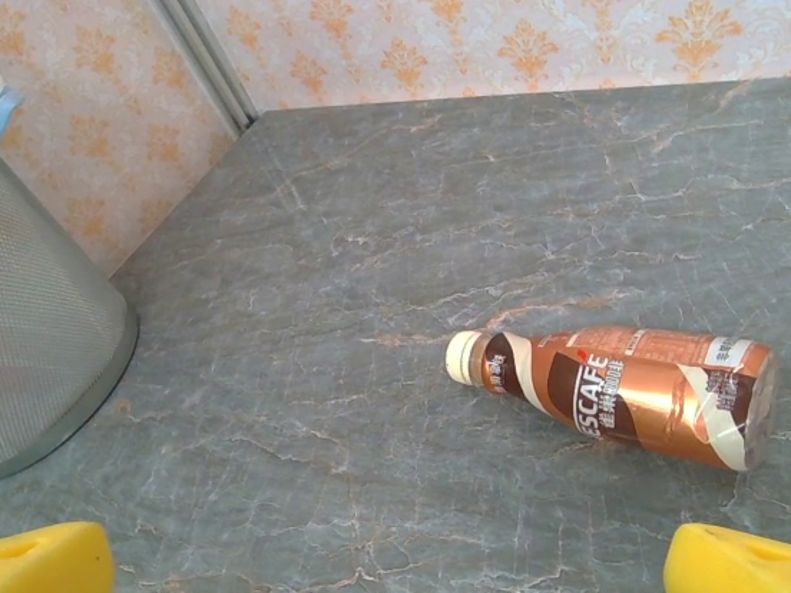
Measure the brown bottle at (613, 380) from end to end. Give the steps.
True span ≈ 16.3 cm
Opposite edges: (448, 347), (768, 411)
Span in pixels = √((768 - 448)² + (411 - 347)²) = 326 px
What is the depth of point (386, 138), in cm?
58.6
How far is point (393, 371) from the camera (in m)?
0.383
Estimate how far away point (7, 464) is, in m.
0.449
